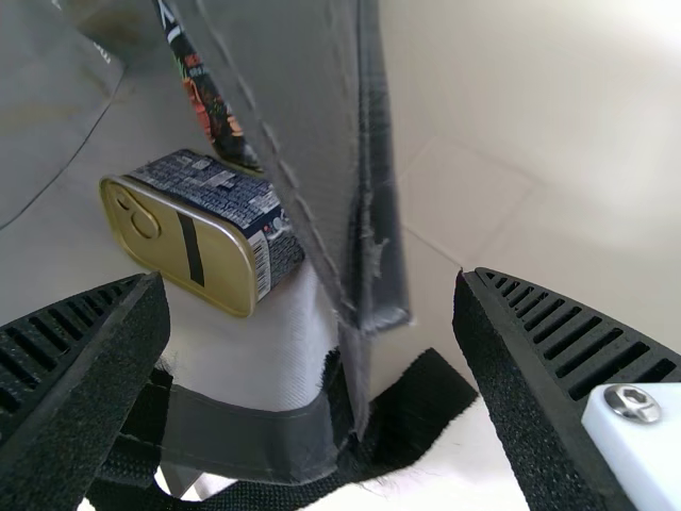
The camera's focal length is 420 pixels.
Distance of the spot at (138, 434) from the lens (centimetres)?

14.3 cm

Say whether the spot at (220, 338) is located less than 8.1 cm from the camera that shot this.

no

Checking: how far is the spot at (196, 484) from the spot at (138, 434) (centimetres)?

8.4 cm

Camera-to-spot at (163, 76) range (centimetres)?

37.5 cm

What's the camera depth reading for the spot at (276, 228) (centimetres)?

19.2 cm

